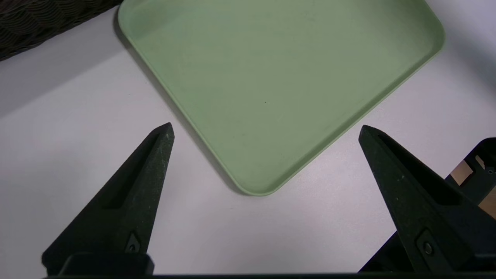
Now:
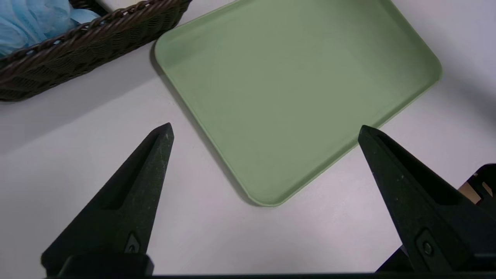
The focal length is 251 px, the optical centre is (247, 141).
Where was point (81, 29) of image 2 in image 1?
out of view
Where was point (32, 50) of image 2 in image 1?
out of view
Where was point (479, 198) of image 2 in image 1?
[471, 172]
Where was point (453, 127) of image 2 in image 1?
[454, 101]
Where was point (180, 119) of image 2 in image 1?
[156, 100]
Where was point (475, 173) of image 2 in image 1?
[472, 151]
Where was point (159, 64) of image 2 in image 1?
[125, 34]
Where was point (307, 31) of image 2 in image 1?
out of view
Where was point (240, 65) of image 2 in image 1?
[222, 34]
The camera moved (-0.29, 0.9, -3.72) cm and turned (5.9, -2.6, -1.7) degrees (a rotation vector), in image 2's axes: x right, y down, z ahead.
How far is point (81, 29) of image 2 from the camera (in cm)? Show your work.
In image 1: out of view, so can't triangulate
Depth by eye ≈ 22.5 cm
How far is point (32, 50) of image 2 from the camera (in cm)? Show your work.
In image 1: out of view, so can't triangulate
Depth by eye ≈ 21.2 cm
